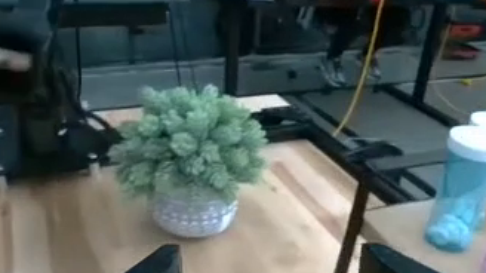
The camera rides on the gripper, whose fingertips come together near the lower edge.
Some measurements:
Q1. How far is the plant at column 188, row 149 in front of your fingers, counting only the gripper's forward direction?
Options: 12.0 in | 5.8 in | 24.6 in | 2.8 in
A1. 12.0 in

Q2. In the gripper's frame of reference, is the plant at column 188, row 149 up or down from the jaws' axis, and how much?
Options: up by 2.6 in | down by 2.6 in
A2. down by 2.6 in

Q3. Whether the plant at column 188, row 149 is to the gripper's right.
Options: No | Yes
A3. No

